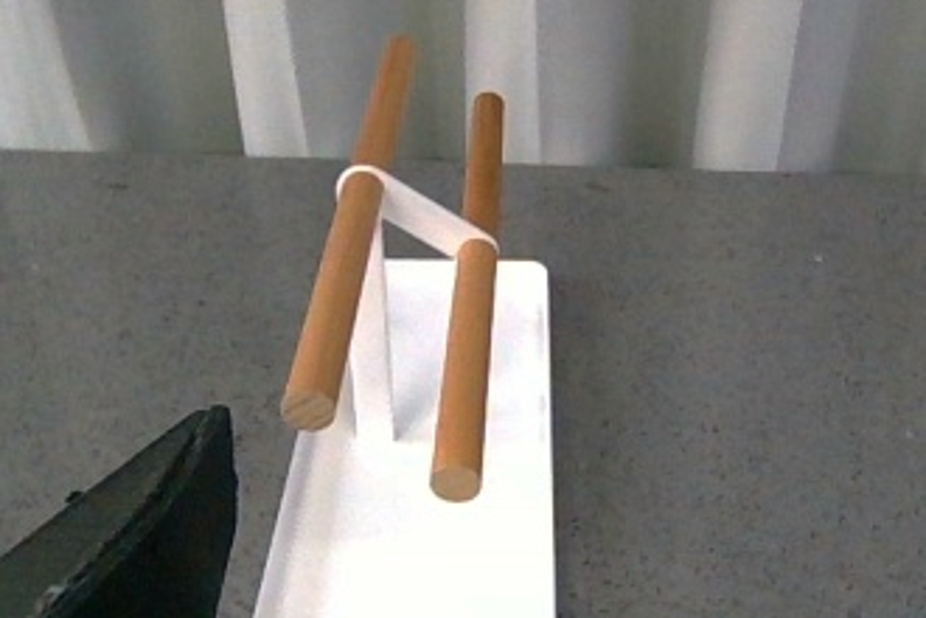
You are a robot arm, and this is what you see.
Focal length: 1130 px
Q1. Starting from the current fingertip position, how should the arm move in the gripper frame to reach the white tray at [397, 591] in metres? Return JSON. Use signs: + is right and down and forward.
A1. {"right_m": -0.08, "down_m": 0.26, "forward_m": 0.21}

